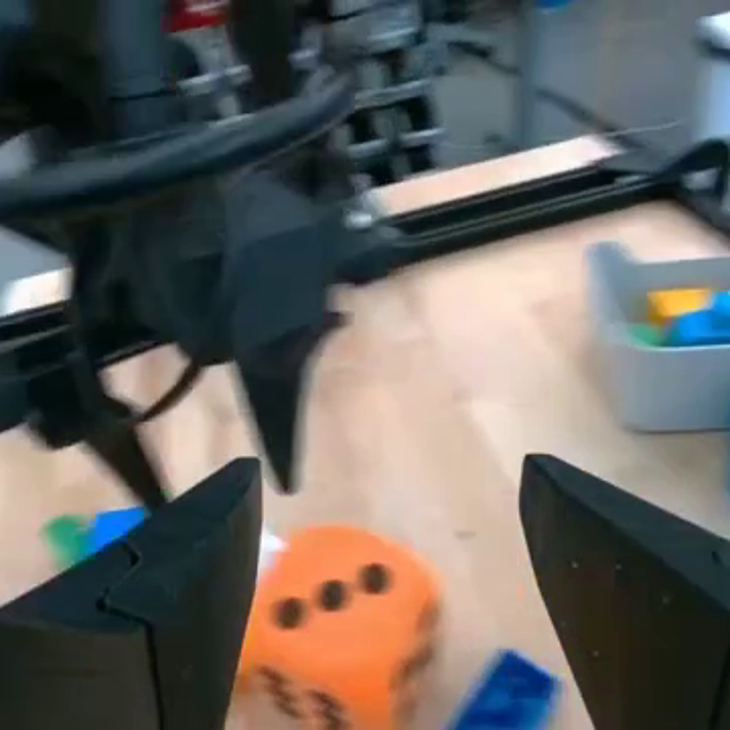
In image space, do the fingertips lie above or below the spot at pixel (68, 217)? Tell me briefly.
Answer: In the camera image, the fingertips are below the spot at pixel (68, 217).
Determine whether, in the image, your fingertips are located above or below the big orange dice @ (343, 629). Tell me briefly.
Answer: In the image, the fingertips are above the big orange dice @ (343, 629).
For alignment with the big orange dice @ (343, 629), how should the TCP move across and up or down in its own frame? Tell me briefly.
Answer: Shift 3 mm to the left and 160 mm down.
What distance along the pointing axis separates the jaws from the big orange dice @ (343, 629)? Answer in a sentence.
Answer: Depth-wise, along the approach, the big orange dice @ (343, 629) lies in front of the fingers by 140 mm.
